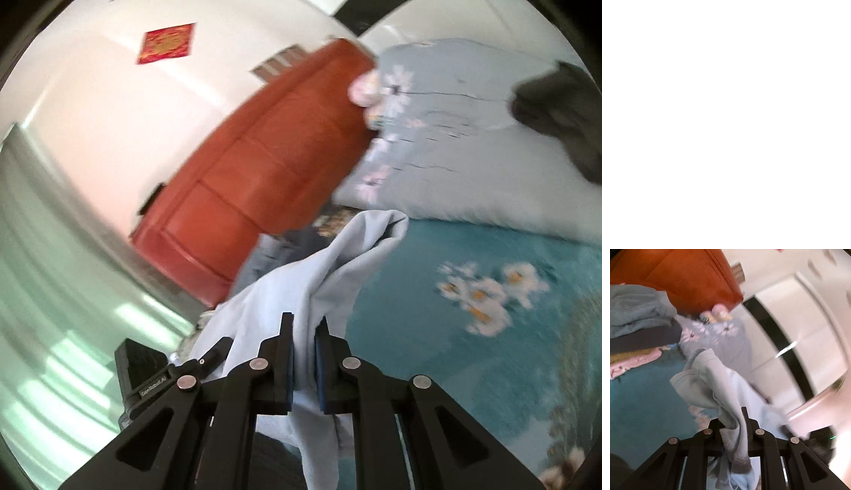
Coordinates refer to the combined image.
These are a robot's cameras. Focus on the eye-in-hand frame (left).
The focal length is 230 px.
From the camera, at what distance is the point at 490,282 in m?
0.295

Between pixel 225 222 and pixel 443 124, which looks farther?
pixel 225 222

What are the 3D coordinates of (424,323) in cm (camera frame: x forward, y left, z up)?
(36.5, -22.7, -11.0)

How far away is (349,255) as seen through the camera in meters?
0.130

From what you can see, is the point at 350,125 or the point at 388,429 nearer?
the point at 388,429

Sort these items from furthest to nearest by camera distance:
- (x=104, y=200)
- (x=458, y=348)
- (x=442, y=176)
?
(x=104, y=200)
(x=442, y=176)
(x=458, y=348)

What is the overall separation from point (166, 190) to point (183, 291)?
1.656 ft

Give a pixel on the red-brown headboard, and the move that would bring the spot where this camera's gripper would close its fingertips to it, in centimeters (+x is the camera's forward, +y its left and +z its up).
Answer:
[256, 169], offset (81.7, 19.0, 43.9)

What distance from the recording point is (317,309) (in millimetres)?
115

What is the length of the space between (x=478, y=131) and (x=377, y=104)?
2.174ft

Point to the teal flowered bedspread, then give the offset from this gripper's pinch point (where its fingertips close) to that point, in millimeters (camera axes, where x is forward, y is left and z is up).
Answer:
(470,264), offset (218, -320, 32)

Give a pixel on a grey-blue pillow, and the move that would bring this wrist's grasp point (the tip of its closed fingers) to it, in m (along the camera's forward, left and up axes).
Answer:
[452, 162], offset (0.331, -0.392, 0.292)

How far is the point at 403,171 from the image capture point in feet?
1.897

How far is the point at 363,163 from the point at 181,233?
0.809 meters

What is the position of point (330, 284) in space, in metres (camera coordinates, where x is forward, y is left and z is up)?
(0.121, -0.016, -0.011)

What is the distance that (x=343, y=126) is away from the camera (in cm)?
101.6

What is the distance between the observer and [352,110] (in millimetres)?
1015

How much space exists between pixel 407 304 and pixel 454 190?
0.276m

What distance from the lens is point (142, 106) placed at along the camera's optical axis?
0.849 metres

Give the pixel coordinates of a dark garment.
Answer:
(557, 109)

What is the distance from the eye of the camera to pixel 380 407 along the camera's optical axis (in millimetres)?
55
